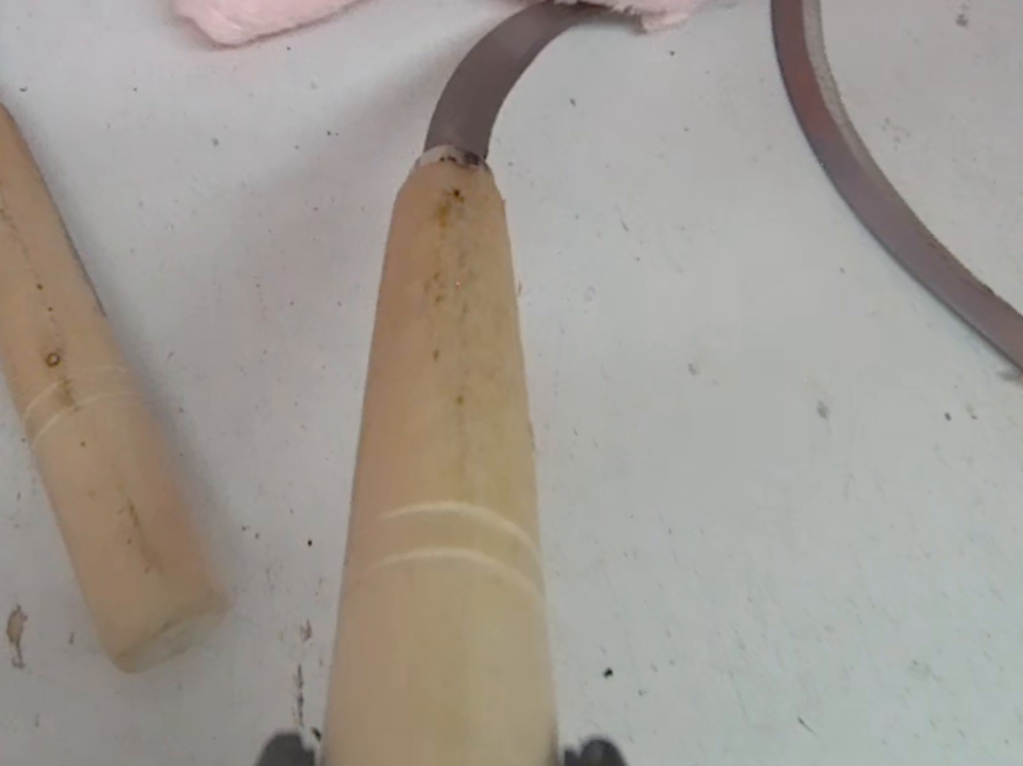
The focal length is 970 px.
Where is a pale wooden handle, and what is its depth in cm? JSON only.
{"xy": [100, 449], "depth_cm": 18.6}
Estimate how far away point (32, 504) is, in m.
0.201
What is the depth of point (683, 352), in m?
0.232
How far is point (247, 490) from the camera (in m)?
0.207
